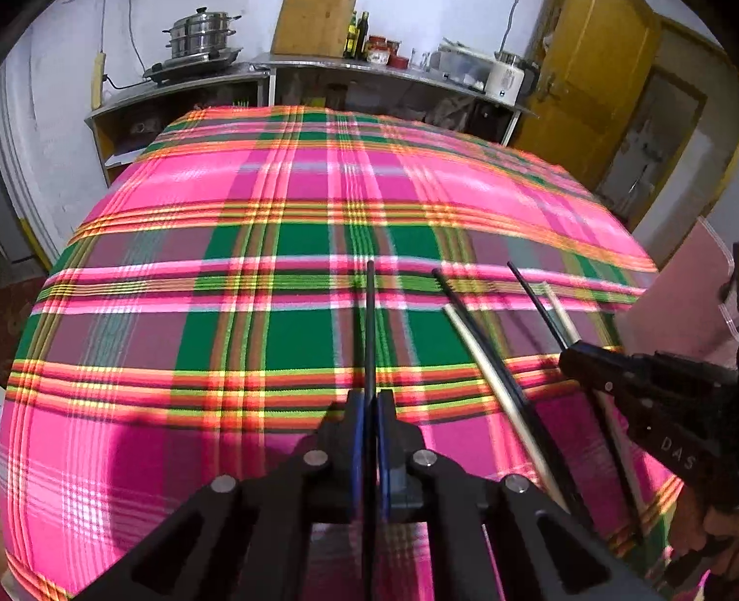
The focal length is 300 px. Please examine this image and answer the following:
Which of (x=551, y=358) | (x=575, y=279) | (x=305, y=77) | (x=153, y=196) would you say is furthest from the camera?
(x=305, y=77)

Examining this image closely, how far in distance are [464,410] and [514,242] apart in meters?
0.164

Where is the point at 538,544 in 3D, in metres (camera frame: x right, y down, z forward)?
(0.036, 0.051, 0.039)

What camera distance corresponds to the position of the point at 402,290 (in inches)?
7.11

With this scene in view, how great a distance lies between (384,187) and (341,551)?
0.843ft

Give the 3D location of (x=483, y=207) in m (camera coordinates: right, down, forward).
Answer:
(0.108, -0.090, 0.260)

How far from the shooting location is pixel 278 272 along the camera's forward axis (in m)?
0.172

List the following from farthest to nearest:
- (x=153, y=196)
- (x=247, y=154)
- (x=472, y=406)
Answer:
(x=247, y=154) → (x=153, y=196) → (x=472, y=406)

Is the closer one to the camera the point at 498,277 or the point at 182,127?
the point at 498,277

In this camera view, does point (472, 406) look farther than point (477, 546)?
Yes

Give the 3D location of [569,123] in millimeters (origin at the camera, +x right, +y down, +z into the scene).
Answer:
(1050, -962, 1111)

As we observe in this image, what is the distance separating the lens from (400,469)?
7.2 centimetres

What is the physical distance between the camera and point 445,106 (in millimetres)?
1233

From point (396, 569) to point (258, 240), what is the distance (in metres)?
0.200

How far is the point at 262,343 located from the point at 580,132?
6.121ft

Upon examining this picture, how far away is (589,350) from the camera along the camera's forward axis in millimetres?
139

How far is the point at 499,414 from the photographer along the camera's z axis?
141mm

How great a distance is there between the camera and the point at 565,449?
131 mm

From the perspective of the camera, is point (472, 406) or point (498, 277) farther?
point (498, 277)

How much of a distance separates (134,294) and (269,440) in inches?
4.92

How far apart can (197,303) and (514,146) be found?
5.116ft

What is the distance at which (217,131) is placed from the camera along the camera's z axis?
0.311 meters

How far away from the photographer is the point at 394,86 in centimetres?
114.7
